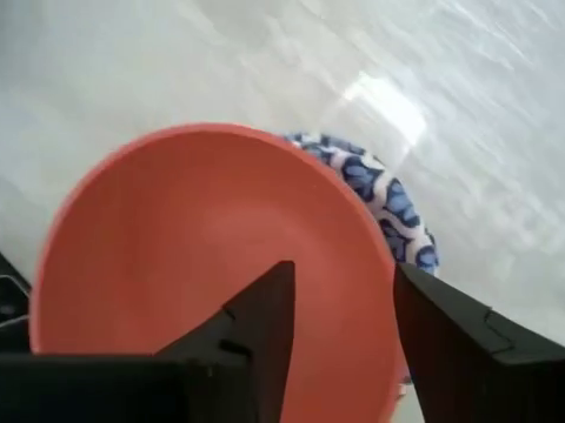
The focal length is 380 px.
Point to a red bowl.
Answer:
(208, 246)

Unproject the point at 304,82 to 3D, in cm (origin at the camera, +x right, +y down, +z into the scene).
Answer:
(1.7, -9.8, 28.6)

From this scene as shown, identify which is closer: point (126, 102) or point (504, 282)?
point (504, 282)

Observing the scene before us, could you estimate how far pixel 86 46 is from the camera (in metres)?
0.326

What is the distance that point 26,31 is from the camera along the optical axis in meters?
0.339

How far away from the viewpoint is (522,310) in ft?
0.811

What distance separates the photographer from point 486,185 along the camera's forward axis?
25.6cm

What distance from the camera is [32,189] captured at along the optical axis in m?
0.332

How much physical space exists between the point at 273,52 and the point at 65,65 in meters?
0.181

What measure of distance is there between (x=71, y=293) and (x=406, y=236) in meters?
0.166

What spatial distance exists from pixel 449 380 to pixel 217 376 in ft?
0.150

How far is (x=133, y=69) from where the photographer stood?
316 mm

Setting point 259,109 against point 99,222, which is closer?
point 99,222

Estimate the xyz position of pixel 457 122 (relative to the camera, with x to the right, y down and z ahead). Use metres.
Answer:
(0.125, -0.063, 0.261)

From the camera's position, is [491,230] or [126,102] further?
[126,102]

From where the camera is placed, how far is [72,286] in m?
0.173

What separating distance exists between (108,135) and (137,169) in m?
0.177

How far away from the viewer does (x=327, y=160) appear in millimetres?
213
